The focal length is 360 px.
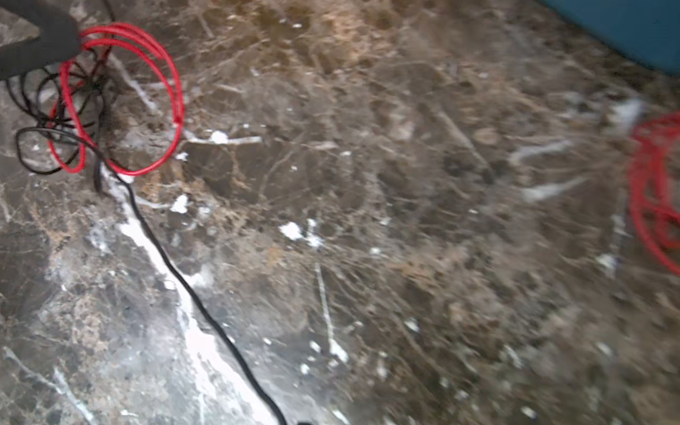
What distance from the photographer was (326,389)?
155 mm

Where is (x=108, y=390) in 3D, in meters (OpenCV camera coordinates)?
(-0.118, 0.086, 0.164)

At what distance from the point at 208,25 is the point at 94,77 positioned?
0.257 feet

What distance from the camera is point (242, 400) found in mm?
157

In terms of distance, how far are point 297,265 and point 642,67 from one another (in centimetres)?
16.5

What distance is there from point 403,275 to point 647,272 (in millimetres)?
90

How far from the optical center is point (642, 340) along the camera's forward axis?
0.150 meters

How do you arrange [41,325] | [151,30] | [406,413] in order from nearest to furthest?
[406,413] < [41,325] < [151,30]

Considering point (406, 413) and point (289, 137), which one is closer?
point (406, 413)

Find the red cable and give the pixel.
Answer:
(177,105)

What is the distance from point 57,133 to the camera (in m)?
0.197

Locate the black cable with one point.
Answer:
(216, 326)

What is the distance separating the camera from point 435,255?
0.538ft

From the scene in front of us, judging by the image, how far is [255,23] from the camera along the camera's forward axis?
20.2cm

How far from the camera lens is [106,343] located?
0.169 m

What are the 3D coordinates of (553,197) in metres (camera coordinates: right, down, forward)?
(0.087, -0.005, 0.165)

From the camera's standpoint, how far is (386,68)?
0.614 feet

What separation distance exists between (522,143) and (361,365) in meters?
0.115

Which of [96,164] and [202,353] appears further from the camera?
[96,164]
